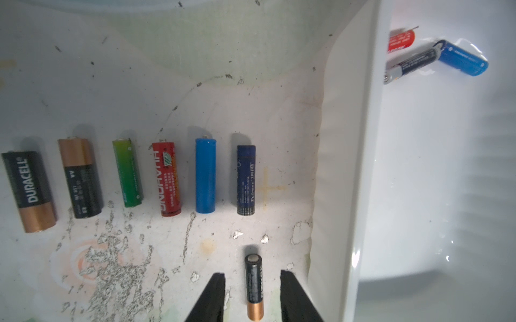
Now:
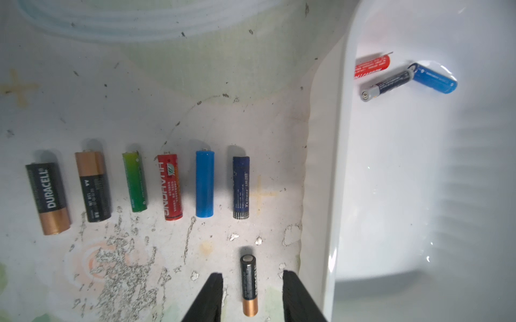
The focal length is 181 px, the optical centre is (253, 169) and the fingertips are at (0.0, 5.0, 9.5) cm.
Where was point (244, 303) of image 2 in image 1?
[249, 307]
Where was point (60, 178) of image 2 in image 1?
[43, 169]
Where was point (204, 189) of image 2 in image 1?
[205, 181]
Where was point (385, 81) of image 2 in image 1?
[409, 61]
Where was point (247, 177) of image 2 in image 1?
[253, 168]
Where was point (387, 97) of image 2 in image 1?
[409, 80]
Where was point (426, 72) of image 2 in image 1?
[454, 50]
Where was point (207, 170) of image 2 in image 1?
[209, 160]
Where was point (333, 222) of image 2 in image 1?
[358, 219]
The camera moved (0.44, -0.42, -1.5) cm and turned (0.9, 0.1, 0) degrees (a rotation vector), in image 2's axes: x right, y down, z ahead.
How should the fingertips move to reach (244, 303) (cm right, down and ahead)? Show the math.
Match in image 1: (249, 307)
Lens distortion: small
With the camera's turn undone = (249, 307) rotated by (-0.9, -0.1, 0) degrees = (249, 312)
Shift in y = 312 - 303 = 9 px, too small to triangulate
Depth by eye ≈ 15.7 cm
Right of the camera ≈ -0.7 cm
Down from the camera ≈ 10.9 cm
From the fingertips = (right, down, depth) - fingertips = (-0.7, 10.9, 15.7) - (0.0, 5.0, 9.5) = (-0.7, 5.9, 6.2) cm
Between the fingers? no
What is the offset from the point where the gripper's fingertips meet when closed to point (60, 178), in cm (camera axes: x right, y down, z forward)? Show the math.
Match in image 1: (43, 169)
Lens distortion: small
With the camera's turn undone = (43, 169) rotated by (-0.9, -0.1, 0) degrees = (42, 172)
Shift in x = 42 - 60 = -18 px
Pixels from centre = 42 - 253 = -211 px
Depth = (focal length · move right - pixels from centre · move ahead) / shift = (181 · 0.44 - (-211) · (-1.5)) / (-18) = (79.64 - 316.5) / (-18) = -236.86 / (-18) = 13.2 cm
Right of the camera ≈ -14.1 cm
Down from the camera ≈ 0.5 cm
From the fingertips = (right, down, depth) - fingertips = (-14.1, 0.5, 13.2) - (0.0, 5.0, 9.5) = (-14.1, -4.5, 3.7) cm
Between the fingers? no
